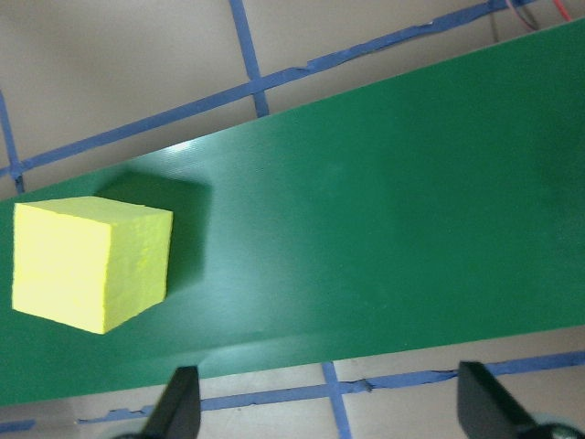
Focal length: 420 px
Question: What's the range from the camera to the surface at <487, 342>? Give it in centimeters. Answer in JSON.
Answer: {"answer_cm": 29.6}

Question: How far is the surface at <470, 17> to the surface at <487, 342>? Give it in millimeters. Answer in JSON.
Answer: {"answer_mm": 221}

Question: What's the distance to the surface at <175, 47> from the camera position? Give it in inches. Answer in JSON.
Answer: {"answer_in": 13.2}

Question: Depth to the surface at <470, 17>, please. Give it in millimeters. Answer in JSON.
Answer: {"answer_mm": 279}

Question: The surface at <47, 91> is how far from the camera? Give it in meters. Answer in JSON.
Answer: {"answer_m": 0.370}

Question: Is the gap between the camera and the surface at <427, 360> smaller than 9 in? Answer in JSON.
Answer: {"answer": false}

